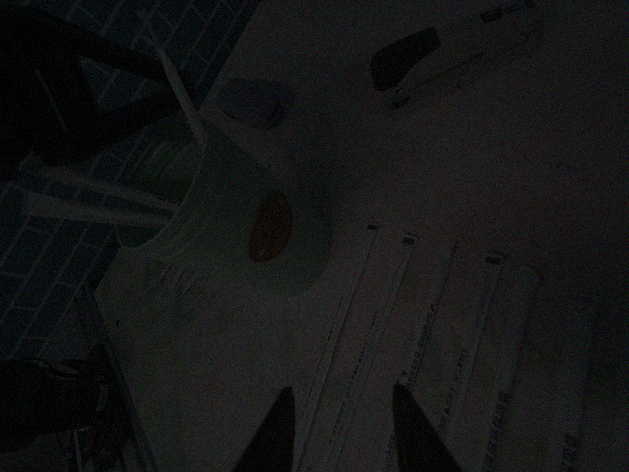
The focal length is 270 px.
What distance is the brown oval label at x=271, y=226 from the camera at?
Roughly 8.5 inches.

